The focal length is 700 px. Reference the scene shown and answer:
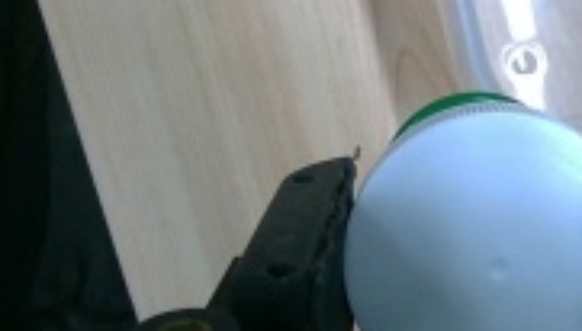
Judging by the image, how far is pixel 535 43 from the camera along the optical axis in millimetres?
273

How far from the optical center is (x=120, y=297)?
416 mm

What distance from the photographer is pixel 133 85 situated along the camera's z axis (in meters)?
0.298

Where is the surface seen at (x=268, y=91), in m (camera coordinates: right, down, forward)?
(-0.008, -0.030, 0.290)

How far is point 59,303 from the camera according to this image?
1.389 feet

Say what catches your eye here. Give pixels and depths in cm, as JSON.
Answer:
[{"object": "white bottle", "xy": [496, 274], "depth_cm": 8.1}]

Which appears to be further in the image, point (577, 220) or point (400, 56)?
point (400, 56)

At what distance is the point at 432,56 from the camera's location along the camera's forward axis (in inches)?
11.02

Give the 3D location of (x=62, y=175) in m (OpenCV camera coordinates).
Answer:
(-0.112, 0.005, 0.382)

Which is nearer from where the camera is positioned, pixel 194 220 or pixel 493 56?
pixel 493 56

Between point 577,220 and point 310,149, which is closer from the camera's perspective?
point 577,220

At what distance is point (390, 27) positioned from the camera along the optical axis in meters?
0.282

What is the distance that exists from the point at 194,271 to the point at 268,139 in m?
0.062

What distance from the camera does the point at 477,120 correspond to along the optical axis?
83 mm

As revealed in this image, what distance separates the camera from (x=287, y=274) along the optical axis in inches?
2.92

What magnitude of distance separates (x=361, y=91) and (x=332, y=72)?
0.014 meters

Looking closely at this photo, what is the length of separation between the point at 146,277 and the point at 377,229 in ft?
0.749
